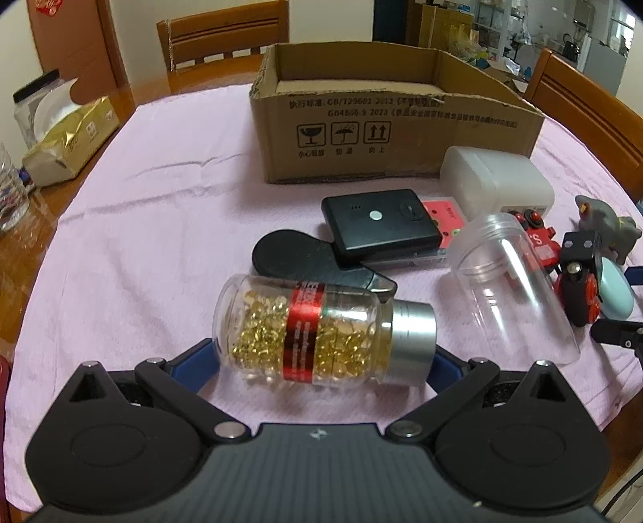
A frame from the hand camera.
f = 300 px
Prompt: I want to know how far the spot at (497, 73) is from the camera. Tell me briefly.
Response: The spot at (497, 73) has a depth from the camera of 219.3 centimetres.

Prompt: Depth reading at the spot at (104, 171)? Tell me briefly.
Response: The spot at (104, 171) has a depth from the camera of 26.5 centimetres.

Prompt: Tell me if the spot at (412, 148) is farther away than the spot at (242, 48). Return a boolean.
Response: False

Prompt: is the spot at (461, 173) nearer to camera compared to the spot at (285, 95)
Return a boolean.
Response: False

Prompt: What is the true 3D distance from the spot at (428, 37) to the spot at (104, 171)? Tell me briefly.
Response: The straight-line distance between the spot at (428, 37) and the spot at (104, 171) is 390.9 centimetres.

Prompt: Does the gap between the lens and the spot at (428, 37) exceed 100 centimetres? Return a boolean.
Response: True

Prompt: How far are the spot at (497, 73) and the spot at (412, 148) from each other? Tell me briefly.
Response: The estimated distance from the spot at (412, 148) to the spot at (497, 73) is 331.4 centimetres.

